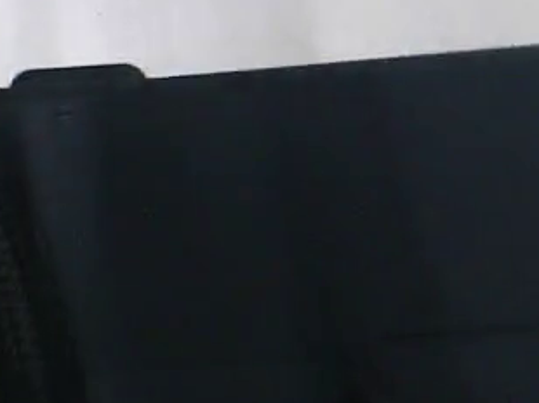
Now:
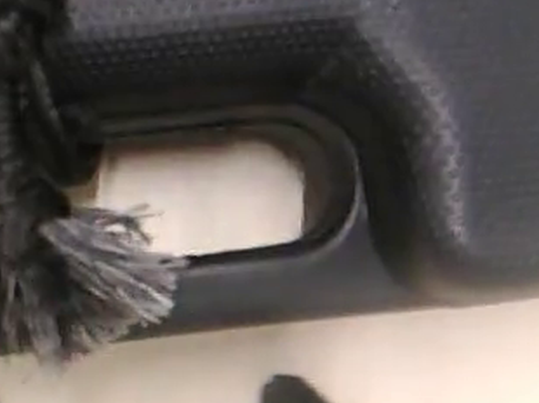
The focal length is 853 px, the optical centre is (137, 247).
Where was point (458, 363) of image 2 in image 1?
out of view
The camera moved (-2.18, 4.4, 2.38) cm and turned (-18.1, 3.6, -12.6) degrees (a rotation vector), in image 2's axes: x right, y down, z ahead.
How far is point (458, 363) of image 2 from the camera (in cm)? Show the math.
In image 1: out of view, so can't triangulate
Estimated depth ≈ 18.8 cm
